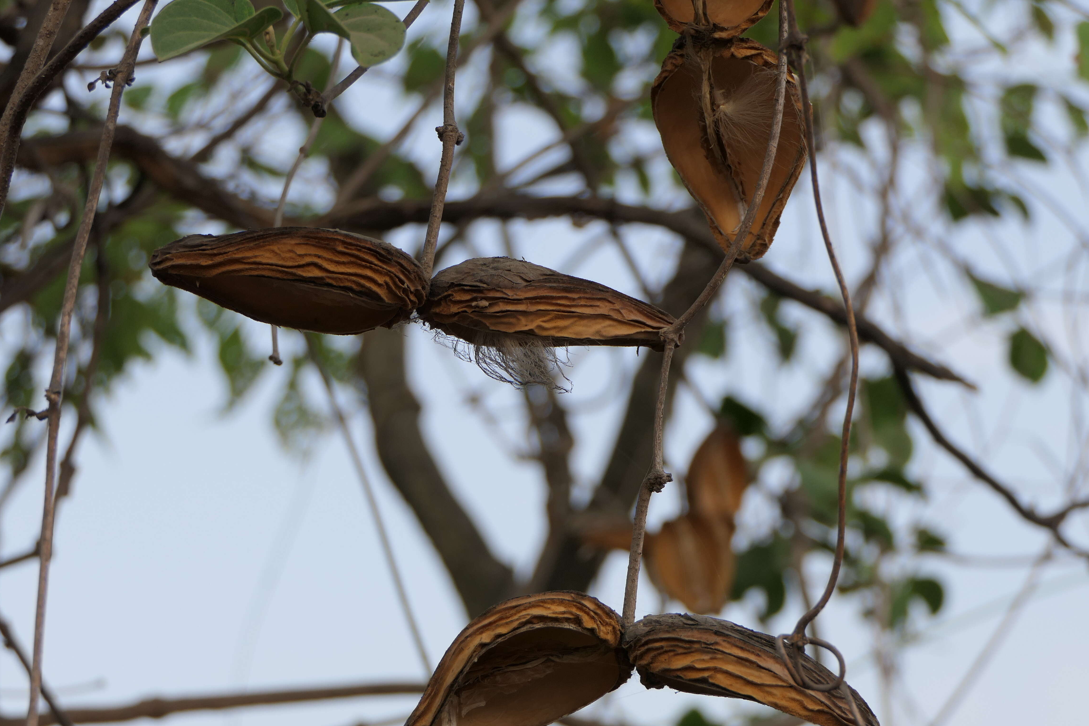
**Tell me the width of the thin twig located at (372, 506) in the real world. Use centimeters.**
0.3 cm.

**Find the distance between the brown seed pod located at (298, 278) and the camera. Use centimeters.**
43.7 cm.

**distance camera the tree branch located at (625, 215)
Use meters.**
0.749 m.

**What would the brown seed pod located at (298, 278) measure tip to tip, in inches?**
2.7 in.

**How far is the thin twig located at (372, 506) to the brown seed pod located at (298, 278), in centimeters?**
20.3 cm.

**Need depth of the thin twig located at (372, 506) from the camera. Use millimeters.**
629 mm.

